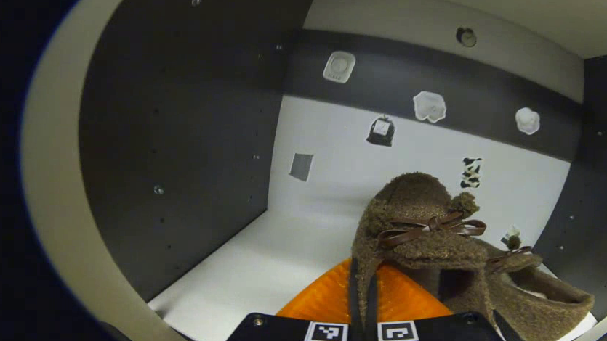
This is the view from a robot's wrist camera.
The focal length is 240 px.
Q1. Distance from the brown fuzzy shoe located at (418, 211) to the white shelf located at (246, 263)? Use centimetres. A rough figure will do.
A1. 20cm

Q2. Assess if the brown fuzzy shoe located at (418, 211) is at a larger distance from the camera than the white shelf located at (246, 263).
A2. no

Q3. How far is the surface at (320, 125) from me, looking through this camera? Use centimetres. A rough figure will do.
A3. 31cm

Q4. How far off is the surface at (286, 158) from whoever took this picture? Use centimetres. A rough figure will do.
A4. 34cm

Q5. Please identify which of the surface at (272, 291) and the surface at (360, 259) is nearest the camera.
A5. the surface at (360, 259)

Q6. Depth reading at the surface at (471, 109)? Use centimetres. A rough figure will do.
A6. 23cm

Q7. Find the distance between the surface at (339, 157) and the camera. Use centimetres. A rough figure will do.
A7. 32cm

